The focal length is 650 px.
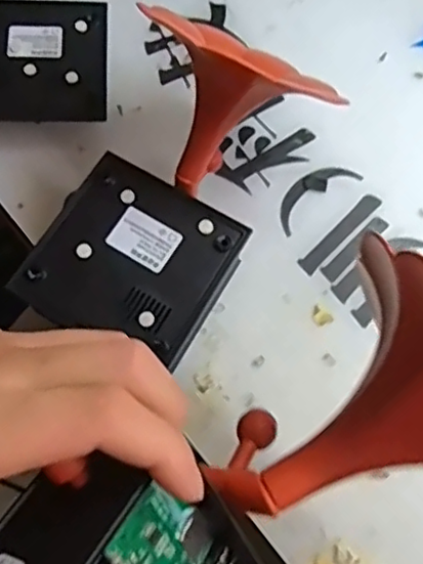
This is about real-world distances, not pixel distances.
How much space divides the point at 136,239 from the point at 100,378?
0.190m

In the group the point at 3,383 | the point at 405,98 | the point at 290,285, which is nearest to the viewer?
the point at 3,383

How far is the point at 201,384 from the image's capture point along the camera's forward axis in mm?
421

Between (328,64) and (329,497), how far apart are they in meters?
0.315

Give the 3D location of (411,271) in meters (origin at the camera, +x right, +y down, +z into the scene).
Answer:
(0.071, -0.004, 0.235)

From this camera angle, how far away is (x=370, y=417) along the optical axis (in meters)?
0.254

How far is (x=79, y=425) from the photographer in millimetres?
204

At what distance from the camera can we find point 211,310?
437mm

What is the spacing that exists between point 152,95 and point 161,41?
0.052 metres

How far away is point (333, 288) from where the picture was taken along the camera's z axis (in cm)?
44.4

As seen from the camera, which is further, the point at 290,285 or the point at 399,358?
the point at 290,285

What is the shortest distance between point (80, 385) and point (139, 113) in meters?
0.319

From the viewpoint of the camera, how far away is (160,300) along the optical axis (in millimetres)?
384

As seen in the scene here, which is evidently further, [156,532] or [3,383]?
[156,532]

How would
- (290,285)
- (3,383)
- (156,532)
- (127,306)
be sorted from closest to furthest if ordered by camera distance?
(3,383) < (156,532) < (127,306) < (290,285)

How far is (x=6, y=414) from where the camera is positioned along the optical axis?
20.0 centimetres

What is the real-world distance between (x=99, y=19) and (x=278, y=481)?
0.371 m

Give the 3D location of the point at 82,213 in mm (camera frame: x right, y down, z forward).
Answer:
(-80, -43, 397)

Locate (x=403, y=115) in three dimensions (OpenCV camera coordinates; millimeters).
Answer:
(146, -127, 485)

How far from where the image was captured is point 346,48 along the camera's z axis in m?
0.506

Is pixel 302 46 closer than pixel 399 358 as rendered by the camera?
No

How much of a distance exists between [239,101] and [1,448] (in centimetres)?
24.2

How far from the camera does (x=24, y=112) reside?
454mm
